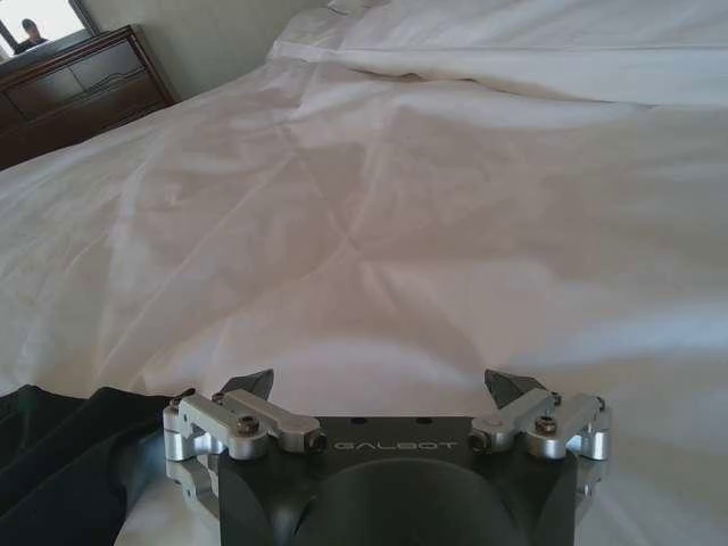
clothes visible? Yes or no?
Yes

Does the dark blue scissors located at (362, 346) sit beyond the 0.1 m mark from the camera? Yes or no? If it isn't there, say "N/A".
N/A

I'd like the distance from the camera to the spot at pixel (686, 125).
Roughly 0.302 m

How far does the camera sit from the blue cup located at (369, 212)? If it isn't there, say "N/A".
N/A

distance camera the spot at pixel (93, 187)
Roughly 0.775 m

